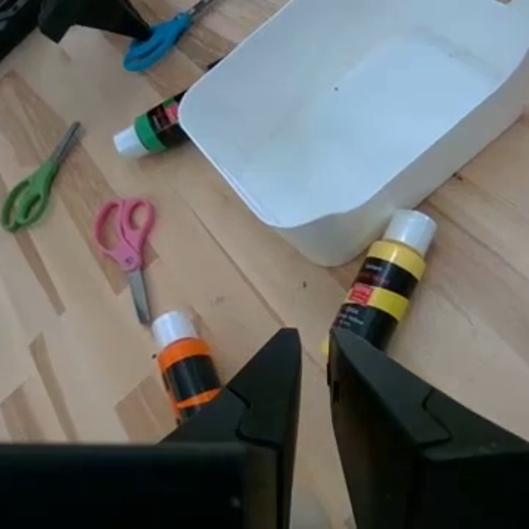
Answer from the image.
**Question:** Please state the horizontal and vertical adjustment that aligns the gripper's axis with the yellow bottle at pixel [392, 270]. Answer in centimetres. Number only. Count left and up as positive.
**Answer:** [-5.8, -4.0]

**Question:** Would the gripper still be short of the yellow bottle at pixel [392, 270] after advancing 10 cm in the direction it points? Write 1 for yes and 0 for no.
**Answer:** 1

